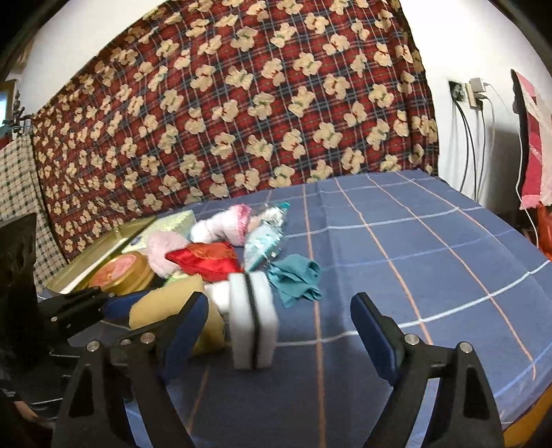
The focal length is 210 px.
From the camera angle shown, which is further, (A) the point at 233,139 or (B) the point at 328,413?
(A) the point at 233,139

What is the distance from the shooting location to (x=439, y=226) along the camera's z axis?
242 millimetres

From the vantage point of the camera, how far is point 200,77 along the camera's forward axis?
1.352 feet

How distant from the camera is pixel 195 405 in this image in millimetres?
111

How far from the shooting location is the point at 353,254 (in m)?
0.242

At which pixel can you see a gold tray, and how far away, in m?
(96, 248), 0.398 m

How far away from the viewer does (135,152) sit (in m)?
0.510

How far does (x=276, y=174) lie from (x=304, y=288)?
0.447 metres

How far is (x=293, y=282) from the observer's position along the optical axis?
0.202 m

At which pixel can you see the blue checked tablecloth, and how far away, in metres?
(431,248), 0.210 metres

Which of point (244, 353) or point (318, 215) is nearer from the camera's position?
point (244, 353)

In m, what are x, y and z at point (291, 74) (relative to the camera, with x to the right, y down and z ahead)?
(0.034, -0.421, 0.428)

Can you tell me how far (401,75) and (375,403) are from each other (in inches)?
26.89

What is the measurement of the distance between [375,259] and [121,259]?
34.3 centimetres

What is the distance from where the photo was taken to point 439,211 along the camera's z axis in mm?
278

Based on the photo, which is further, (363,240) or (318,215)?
(318,215)

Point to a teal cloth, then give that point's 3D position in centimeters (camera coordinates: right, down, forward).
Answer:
[296, 276], at (1.7, 3.6, 19.6)

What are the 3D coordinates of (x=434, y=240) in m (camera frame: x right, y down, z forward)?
(0.203, 0.004, 0.221)

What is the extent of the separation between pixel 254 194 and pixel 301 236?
0.297 m

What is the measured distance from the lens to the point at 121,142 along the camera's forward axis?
1.622 feet
